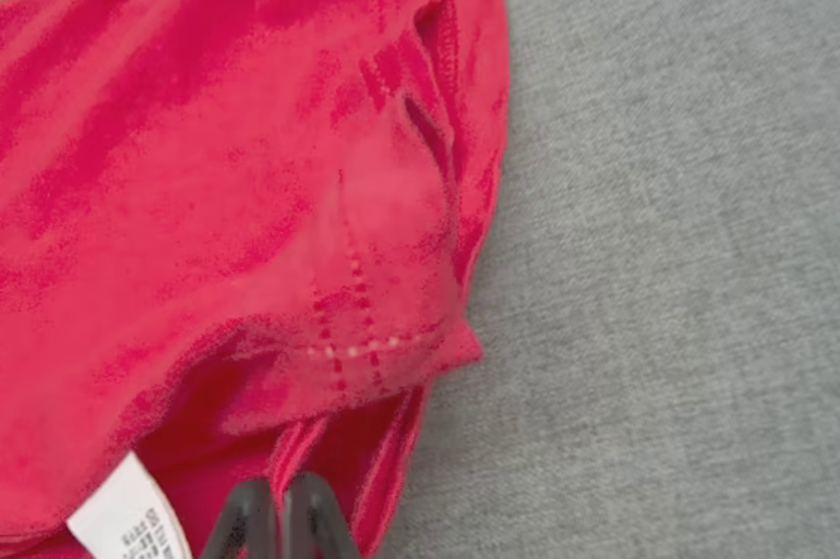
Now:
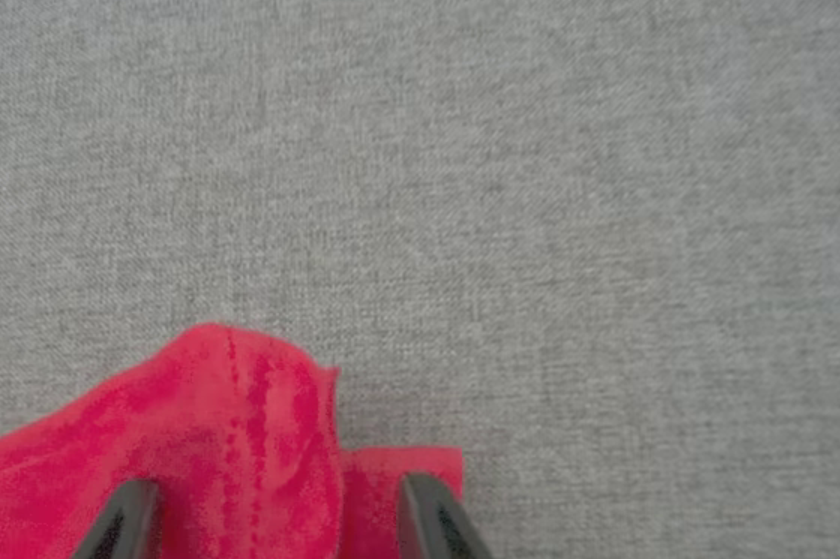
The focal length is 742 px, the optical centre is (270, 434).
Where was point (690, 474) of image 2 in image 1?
out of view
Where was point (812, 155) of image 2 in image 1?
out of view
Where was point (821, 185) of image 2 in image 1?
out of view
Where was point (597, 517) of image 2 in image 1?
[827, 340]
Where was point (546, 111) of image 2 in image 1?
[670, 32]
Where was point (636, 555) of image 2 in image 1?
out of view
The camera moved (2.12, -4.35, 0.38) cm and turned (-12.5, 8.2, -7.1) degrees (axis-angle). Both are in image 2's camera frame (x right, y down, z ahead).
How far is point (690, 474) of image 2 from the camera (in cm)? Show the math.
Same point in image 1: out of view, so can't triangulate
Depth ~ 11.5 cm
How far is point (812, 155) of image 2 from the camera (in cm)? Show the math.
Same point in image 1: out of view, so can't triangulate
Depth ~ 12.0 cm
